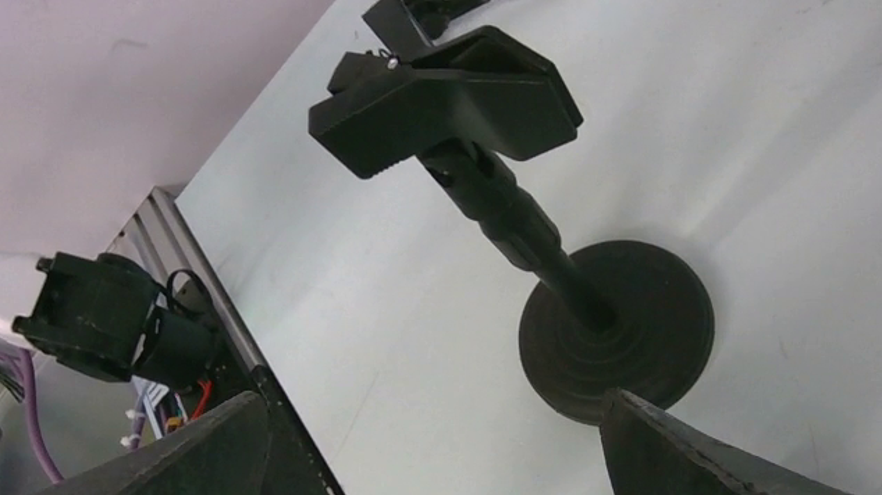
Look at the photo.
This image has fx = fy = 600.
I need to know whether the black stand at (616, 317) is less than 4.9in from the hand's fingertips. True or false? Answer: false
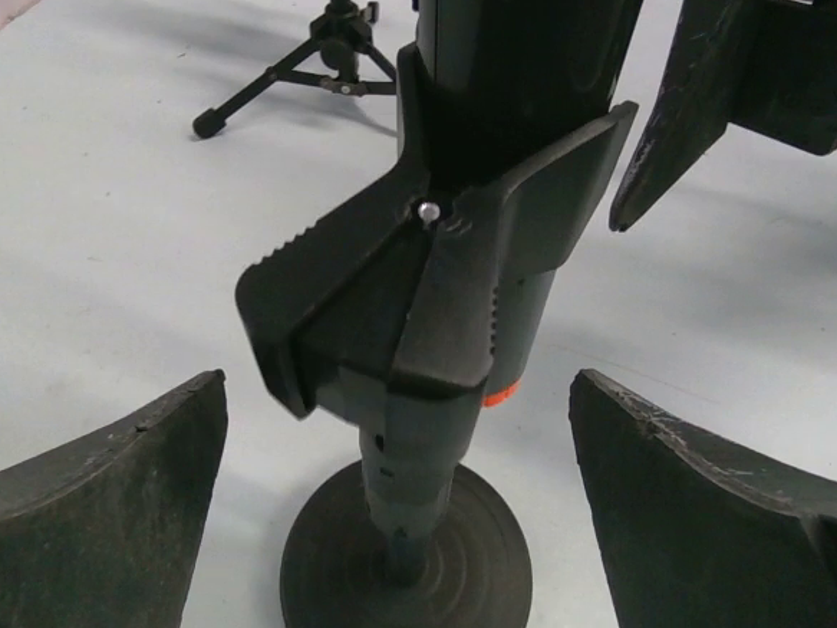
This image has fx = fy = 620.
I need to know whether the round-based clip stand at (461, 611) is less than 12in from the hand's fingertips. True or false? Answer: true
